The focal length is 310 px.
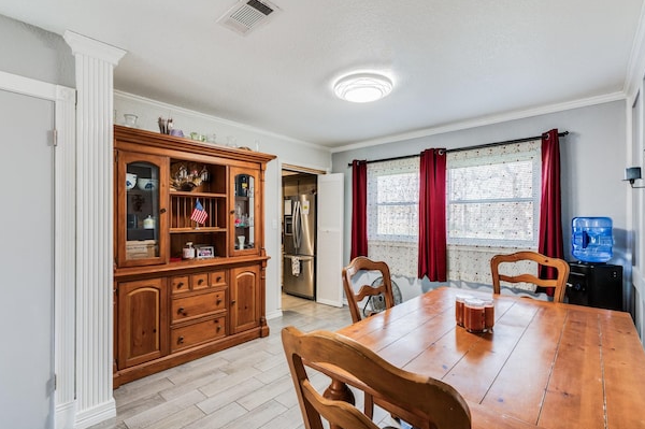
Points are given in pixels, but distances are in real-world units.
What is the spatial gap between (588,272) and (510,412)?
246 centimetres

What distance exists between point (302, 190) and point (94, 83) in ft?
11.8

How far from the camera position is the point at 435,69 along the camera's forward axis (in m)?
2.42

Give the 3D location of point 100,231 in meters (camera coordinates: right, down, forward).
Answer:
(-1.48, 0.12, 2.06)

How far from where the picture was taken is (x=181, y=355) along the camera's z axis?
2844mm

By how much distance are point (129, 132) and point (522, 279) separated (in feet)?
10.6

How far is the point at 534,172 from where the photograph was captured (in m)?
3.30

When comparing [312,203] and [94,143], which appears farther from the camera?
[312,203]

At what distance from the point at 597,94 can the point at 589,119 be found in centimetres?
24

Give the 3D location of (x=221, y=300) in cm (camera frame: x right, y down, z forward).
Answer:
(-104, 89, 320)

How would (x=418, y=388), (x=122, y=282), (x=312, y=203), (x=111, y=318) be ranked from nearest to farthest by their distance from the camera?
(x=418, y=388) → (x=111, y=318) → (x=122, y=282) → (x=312, y=203)

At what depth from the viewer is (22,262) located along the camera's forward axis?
182 cm

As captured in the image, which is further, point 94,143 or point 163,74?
point 163,74

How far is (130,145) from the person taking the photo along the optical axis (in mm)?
2600

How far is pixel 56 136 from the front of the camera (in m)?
1.94

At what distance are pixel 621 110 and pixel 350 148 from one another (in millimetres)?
3076

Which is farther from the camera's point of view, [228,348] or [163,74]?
[228,348]

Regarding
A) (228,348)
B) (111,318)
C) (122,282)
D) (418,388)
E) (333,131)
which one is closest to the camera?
(418,388)

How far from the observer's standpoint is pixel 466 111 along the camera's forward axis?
3359 millimetres

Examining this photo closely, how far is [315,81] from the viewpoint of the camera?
2.64m

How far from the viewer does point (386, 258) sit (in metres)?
4.41

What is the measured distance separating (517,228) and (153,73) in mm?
3832

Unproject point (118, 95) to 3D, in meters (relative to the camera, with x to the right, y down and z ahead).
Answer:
(-1.87, -1.09, 2.87)
